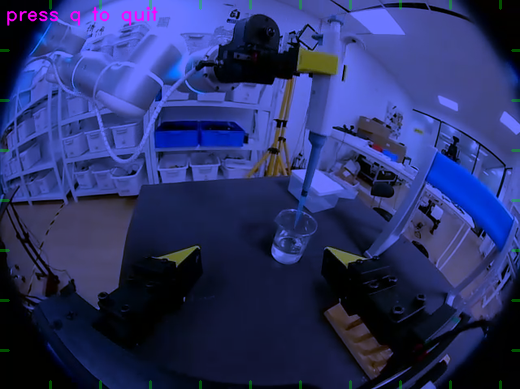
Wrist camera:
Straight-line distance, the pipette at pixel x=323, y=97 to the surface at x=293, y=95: 231 cm.
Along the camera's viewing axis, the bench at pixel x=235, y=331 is 17 cm out.
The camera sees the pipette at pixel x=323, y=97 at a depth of 15 cm.
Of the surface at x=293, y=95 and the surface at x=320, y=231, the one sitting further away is the surface at x=293, y=95.
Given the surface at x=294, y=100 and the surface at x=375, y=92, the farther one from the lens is the surface at x=375, y=92.
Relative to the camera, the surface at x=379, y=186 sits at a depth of 125 cm.
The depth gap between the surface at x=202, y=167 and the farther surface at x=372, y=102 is 115 cm.
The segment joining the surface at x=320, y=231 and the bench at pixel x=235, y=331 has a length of 28 cm.
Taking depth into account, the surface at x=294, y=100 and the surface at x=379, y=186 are 161 cm apart.
